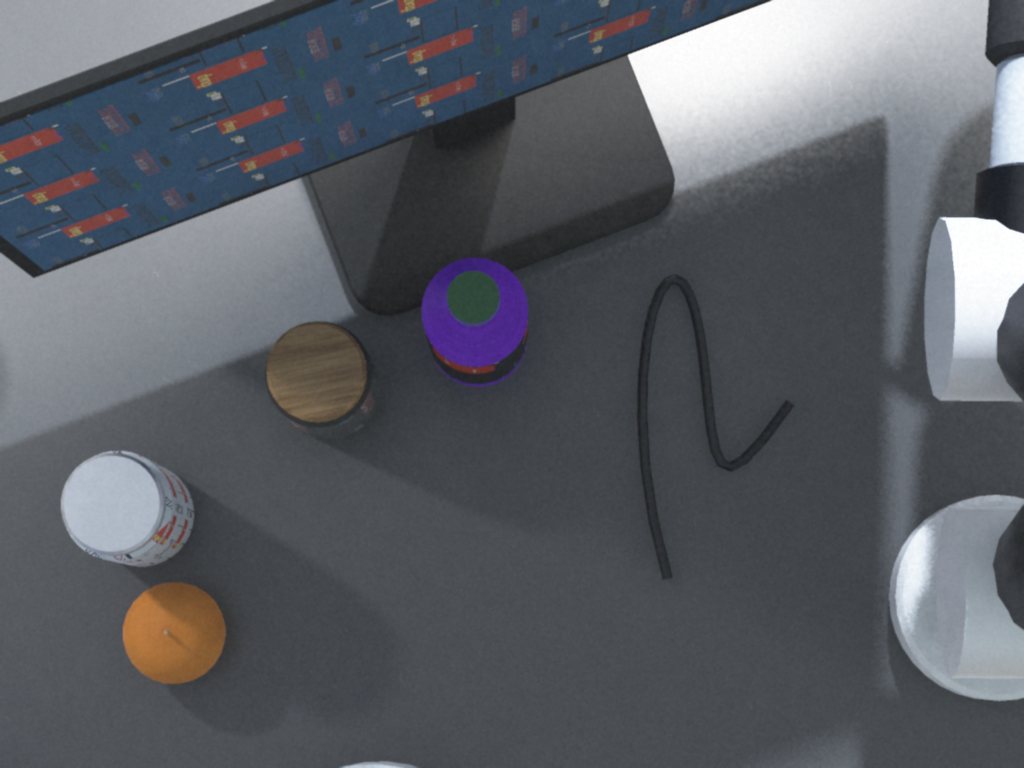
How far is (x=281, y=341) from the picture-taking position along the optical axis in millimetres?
1464

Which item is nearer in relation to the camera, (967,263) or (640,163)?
(967,263)

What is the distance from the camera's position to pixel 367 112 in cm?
136.7

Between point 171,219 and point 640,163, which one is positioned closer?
point 171,219

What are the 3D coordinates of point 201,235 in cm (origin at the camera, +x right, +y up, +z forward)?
(-19.9, 9.5, 158.3)

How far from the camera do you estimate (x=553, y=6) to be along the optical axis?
1.29 meters

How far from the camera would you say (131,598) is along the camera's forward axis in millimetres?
1558

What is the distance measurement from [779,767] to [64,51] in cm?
64.7

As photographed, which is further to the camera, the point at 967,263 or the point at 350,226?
the point at 350,226

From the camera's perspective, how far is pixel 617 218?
1574 mm

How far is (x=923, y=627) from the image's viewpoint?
1.52 meters

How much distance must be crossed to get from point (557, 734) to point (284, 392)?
0.28 meters

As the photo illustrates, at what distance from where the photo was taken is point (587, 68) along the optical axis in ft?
4.82

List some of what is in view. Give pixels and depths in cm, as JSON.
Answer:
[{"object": "bottle", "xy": [476, 321], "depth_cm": 139.2}]

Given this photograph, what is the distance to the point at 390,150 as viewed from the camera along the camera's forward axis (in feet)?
5.18

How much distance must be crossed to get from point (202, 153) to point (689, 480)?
41.6 cm

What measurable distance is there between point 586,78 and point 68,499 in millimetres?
429

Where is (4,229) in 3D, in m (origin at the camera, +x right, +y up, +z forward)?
(-0.271, 0.082, 1.317)
